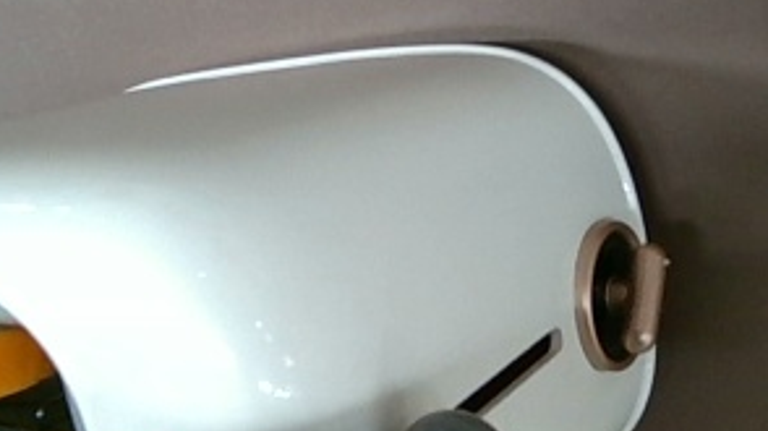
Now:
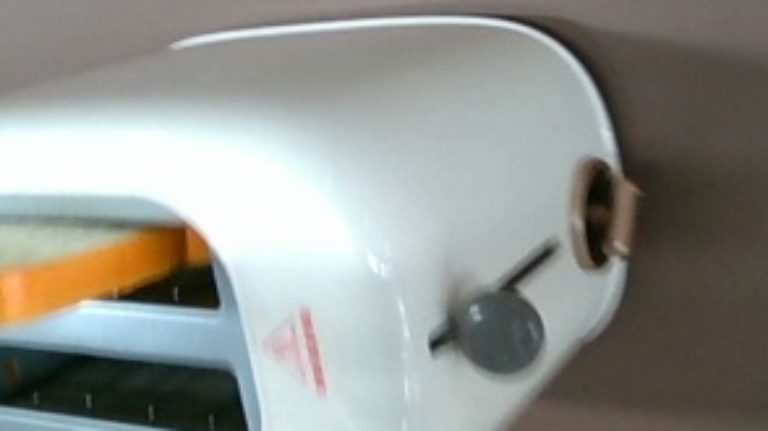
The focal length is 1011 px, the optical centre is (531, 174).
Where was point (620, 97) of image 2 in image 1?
[642, 140]
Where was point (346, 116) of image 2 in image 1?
[243, 174]
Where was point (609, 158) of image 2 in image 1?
[630, 218]
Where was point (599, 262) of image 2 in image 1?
[616, 356]
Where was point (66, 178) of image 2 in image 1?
out of view
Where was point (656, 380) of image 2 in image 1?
out of view
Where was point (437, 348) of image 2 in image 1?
out of view
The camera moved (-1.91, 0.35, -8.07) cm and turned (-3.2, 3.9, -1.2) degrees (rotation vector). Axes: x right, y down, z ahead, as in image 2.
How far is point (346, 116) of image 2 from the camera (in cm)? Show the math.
Match in image 1: (243, 174)
Lens distortion: small
With the camera's turn undone = (243, 174) rotated by (3.2, -3.9, 1.2) degrees = (167, 110)
Parallax in x = 167 - 346 = -179 px
Pixels from centre = 167 - 531 = -364 px
Depth = (focal length × move right - pixels from centre × move ahead) / parallax = (1011 × (-1.91) - (-364) × (-8.07)) / (-179) = (-1931.01 - 2937.48) / (-179) = -4868.49 / (-179) = 27.2 cm
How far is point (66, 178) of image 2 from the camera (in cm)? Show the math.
Match in image 1: out of view, so can't triangulate
Depth ≈ 27.8 cm
